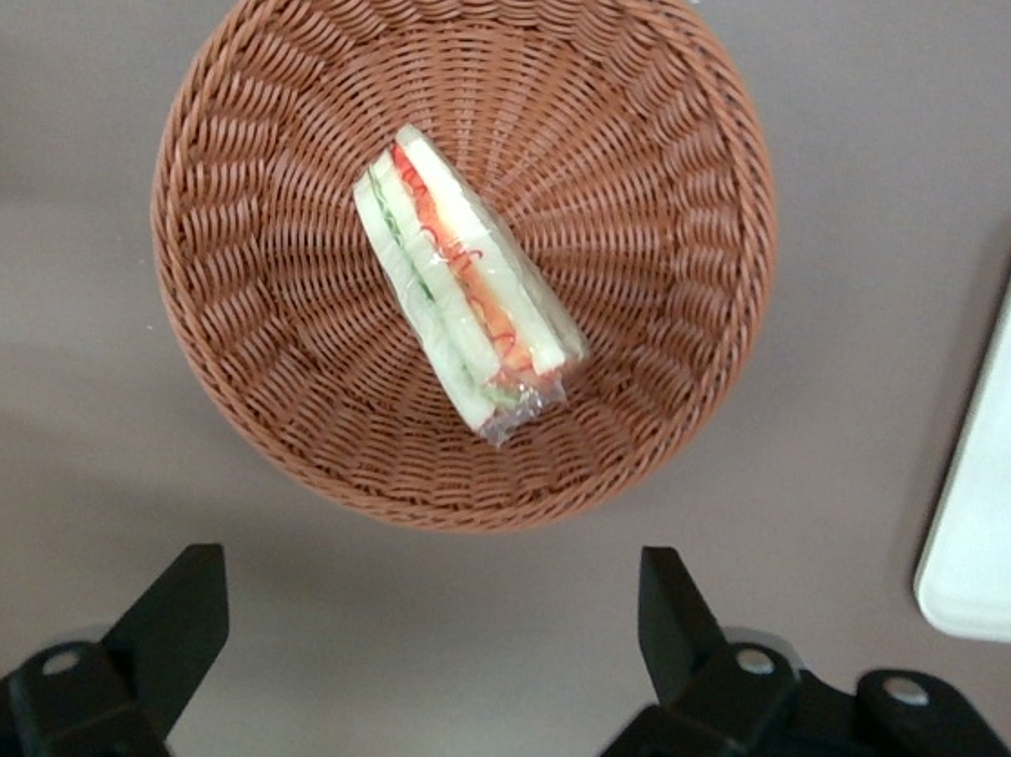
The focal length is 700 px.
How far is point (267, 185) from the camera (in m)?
0.37
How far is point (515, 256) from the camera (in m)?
0.29
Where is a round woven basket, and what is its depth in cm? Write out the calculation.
Location: (269, 105)
Opposite edges: (151, 220), (774, 220)
Size in pixels = 774 − 151 = 623 px
Actual size ≈ 28.7 cm
Distance = focal length × actual size ÷ size in pixels = 700 × 28.7 ÷ 623 = 32.2 cm
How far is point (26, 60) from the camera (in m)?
0.36
